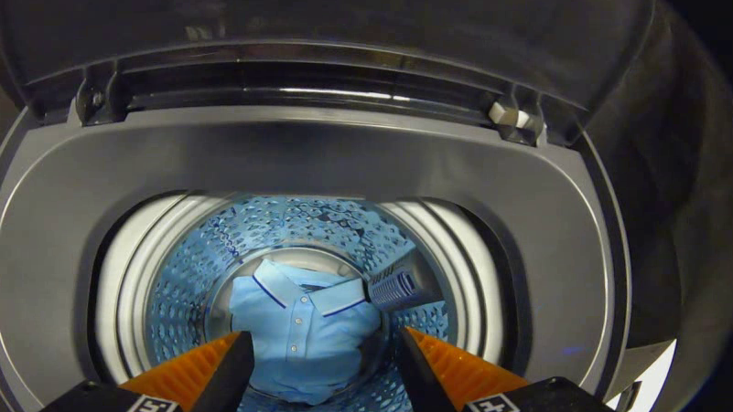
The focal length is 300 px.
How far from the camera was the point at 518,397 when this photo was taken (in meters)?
0.067

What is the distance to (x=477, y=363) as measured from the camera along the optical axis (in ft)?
0.352

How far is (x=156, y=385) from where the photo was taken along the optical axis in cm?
7.0

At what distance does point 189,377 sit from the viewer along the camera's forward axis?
8.3cm

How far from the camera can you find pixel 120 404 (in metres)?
0.045

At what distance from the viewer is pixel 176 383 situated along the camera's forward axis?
76 millimetres

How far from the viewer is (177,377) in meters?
0.080

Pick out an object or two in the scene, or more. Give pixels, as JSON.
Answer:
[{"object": "top-loading washing machine", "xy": [304, 163]}, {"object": "light blue shirt", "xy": [304, 332]}]

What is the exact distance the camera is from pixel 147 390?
65 mm
